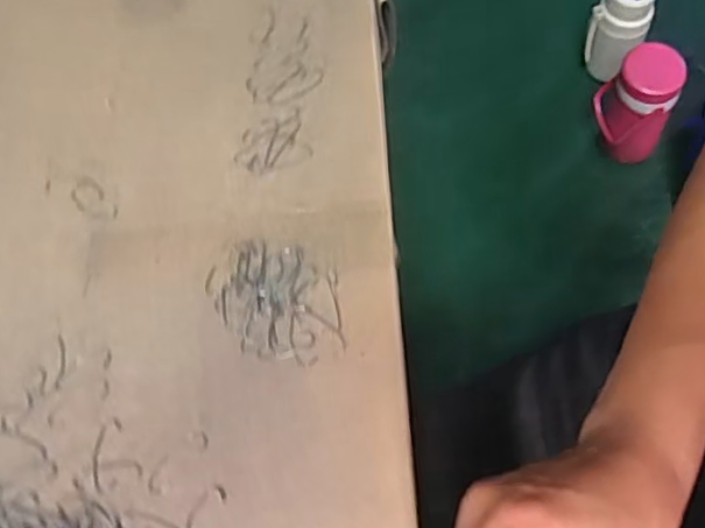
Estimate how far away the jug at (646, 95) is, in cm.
130.6
